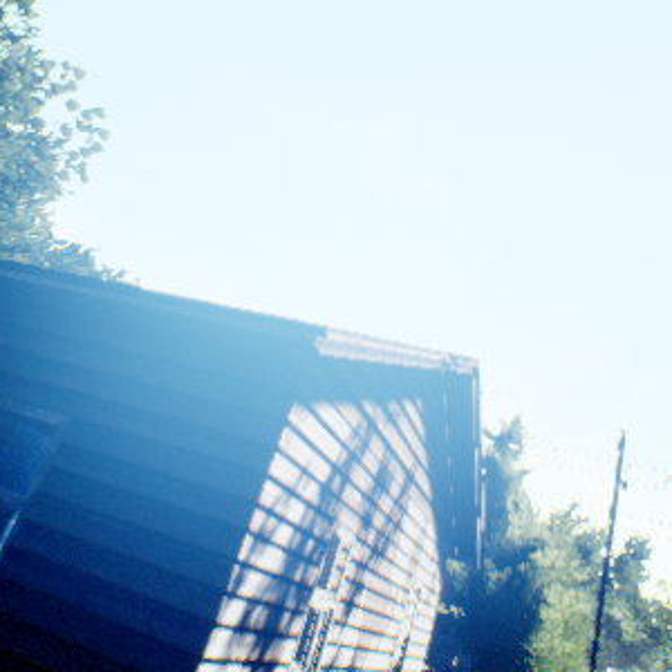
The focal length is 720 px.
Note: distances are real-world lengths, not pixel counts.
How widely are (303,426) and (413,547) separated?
6.20 metres

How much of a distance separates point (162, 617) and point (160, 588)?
0.70ft

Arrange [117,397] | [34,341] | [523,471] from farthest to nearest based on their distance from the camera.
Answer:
[523,471] > [34,341] > [117,397]

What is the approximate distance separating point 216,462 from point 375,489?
3.48 metres

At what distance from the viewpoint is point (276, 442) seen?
6457 mm

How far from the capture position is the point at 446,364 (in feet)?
32.0

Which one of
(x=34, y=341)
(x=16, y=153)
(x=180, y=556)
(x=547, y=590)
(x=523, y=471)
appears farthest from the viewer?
(x=523, y=471)

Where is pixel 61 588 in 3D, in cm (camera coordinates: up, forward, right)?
(-202, 647, -226)

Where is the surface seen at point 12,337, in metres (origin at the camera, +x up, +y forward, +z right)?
(0.05, 7.69, -3.34)

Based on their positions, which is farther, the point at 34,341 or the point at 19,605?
the point at 34,341

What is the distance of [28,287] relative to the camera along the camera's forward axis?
6483 mm

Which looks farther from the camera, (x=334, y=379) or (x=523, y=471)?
(x=523, y=471)

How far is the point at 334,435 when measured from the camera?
772 centimetres

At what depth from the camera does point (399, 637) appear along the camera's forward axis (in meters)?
13.3

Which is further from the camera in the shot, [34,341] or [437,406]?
[437,406]

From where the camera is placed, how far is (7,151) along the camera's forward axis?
102 ft

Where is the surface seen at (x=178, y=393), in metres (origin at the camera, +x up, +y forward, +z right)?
(-0.48, 6.90, -1.45)

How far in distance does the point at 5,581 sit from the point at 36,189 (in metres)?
29.2

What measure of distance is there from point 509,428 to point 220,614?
257 feet

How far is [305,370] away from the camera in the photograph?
262 inches

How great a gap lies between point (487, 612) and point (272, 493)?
47.1ft

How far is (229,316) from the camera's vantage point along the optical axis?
5.61m

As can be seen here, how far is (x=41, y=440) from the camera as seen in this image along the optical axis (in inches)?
723
